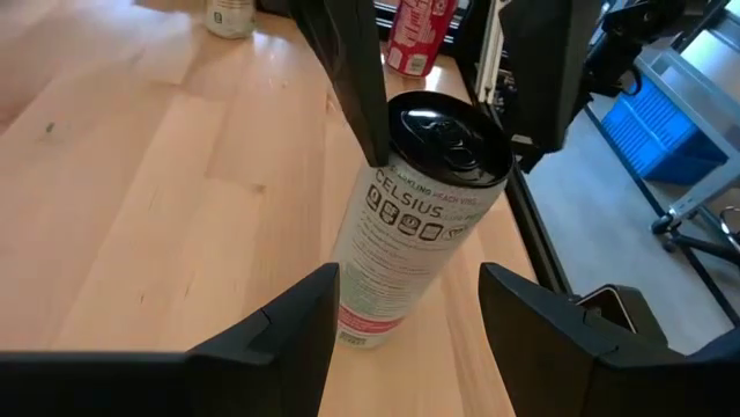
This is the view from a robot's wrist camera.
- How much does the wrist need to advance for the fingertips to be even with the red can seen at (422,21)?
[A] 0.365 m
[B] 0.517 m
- A
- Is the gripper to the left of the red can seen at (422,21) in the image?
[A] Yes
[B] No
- A
